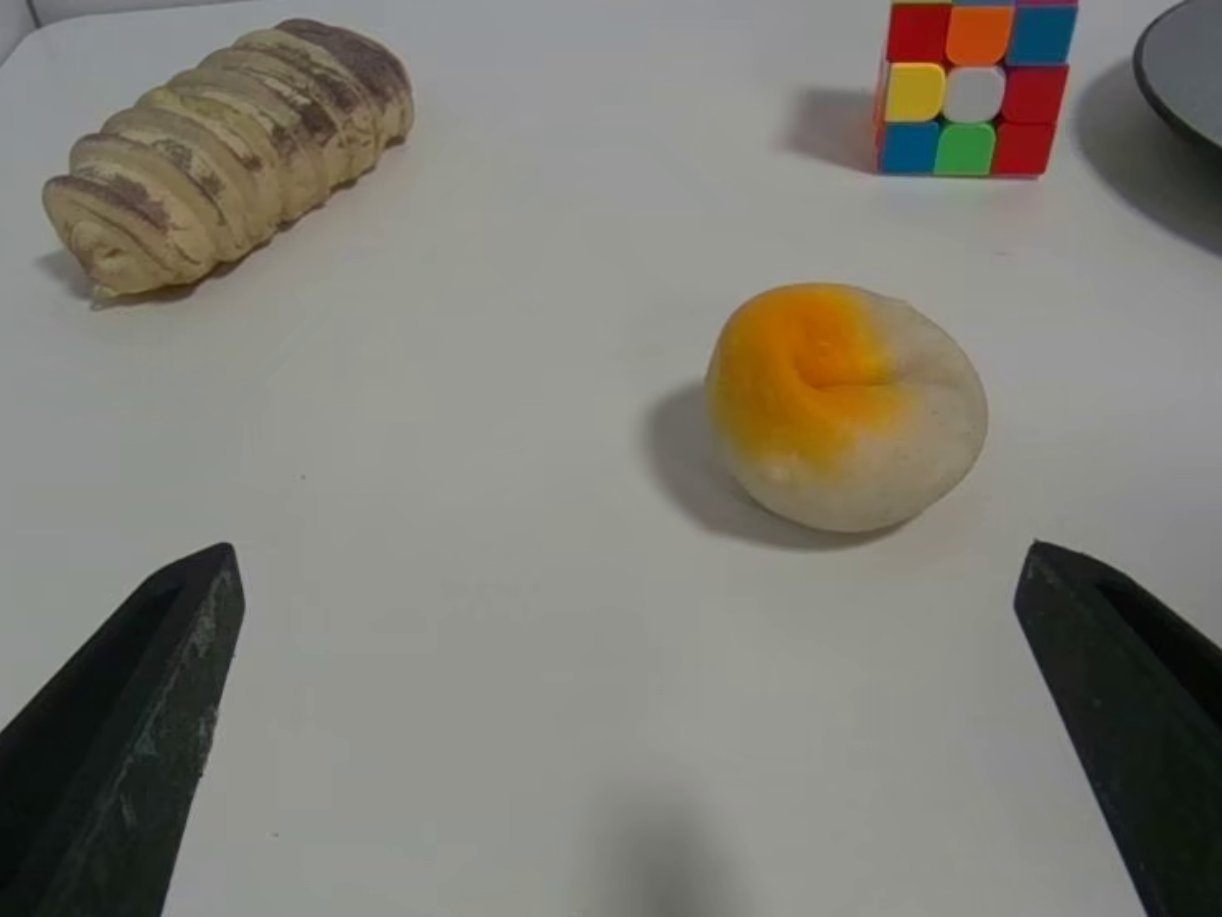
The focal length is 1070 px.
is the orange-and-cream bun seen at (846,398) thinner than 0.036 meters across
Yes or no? no
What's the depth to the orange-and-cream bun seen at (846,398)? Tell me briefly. The estimated depth of the orange-and-cream bun seen at (846,398) from the camera is 0.23 meters.
